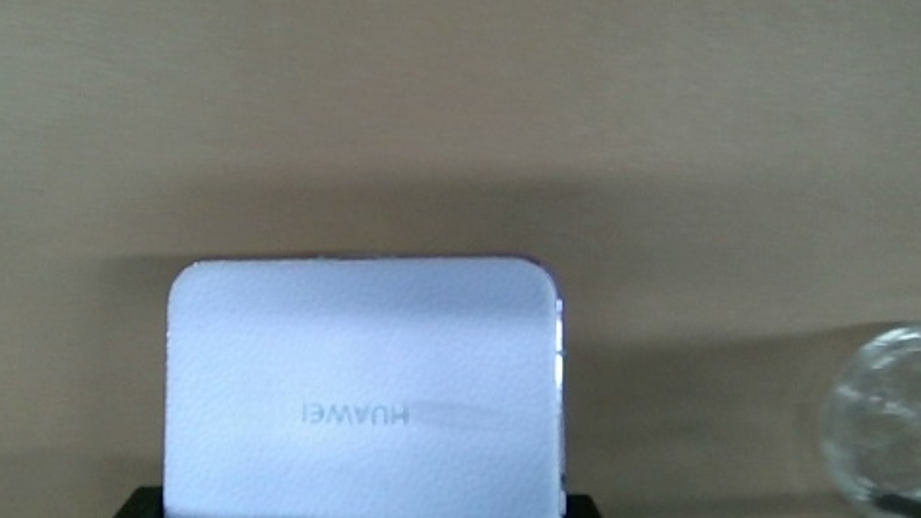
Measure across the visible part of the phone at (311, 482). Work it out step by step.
Real size ≈ 7.3 cm
Edges: (165, 482), (563, 482)
Size in pixels = 563 - 165 = 398 px
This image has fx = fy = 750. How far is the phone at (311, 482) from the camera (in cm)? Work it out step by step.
Depth = focal length * real size / size in pixels = 750 * 7.3 / 398 = 13.8 cm
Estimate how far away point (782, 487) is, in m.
0.218
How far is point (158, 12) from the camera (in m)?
0.174
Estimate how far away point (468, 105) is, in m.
0.189
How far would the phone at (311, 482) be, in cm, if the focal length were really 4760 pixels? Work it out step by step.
Depth = focal length * real size / size in pixels = 4760 * 7.3 / 398 = 87.3 cm
